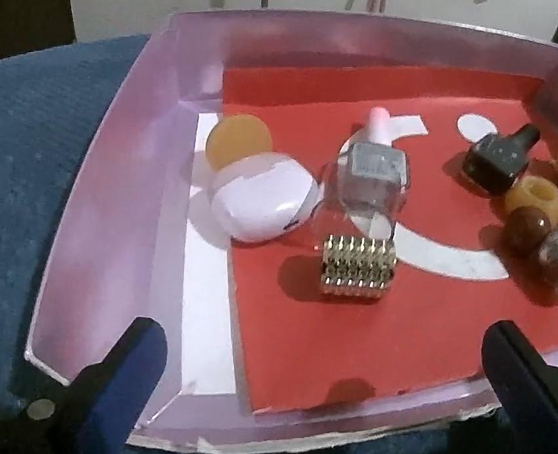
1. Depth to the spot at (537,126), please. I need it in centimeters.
27.0 centimetres
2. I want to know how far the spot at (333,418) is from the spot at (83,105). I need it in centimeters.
26.9 centimetres
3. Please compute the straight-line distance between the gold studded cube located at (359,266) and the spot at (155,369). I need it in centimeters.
9.1 centimetres
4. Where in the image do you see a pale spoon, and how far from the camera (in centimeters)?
No pale spoon in view
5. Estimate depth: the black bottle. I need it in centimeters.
21.9 centimetres
